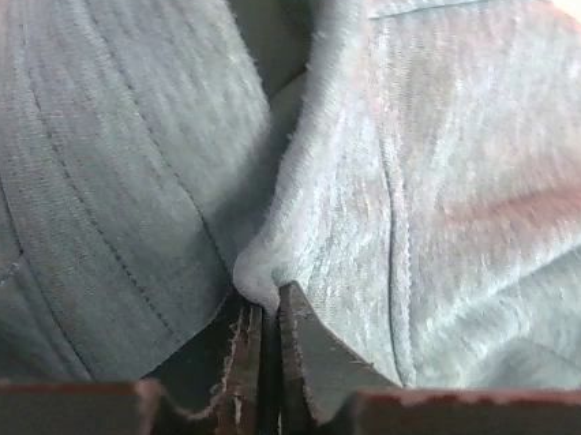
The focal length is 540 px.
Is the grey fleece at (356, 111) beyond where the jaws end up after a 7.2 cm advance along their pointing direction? No.
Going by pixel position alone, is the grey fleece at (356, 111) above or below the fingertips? Above.
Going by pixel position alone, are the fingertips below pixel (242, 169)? Yes.
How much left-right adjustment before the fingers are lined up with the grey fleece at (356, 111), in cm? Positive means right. 2.2
